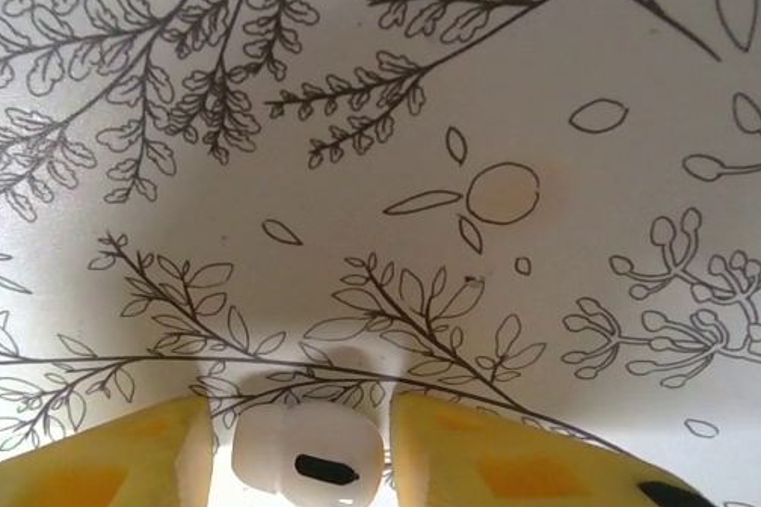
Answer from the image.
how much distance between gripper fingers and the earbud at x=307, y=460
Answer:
roughly 0.4 in
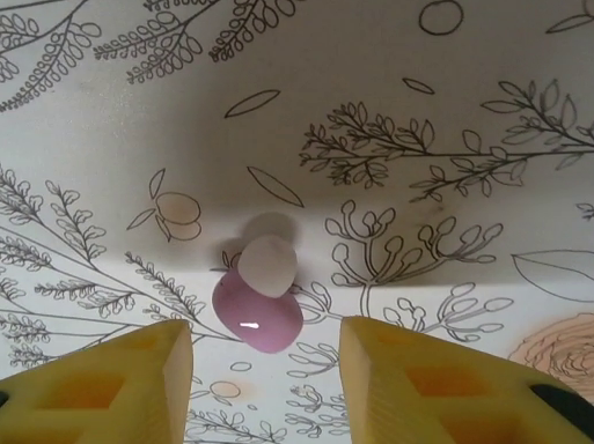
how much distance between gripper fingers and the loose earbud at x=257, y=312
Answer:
roughly 0.2 in
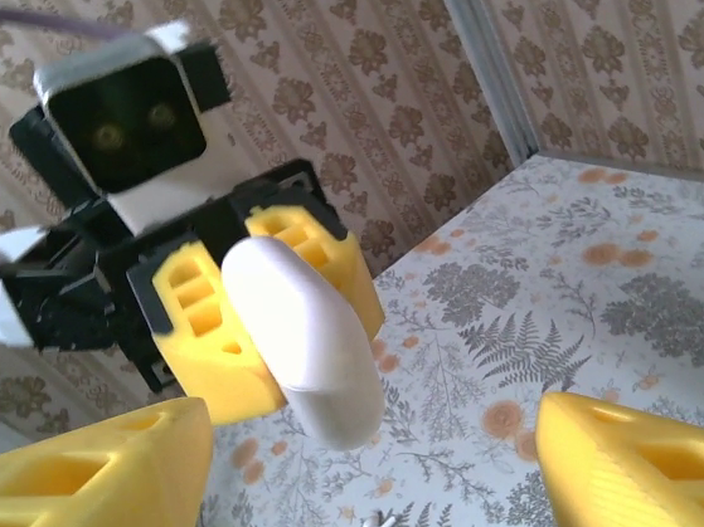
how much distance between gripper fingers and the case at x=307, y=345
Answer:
roughly 0.9 in
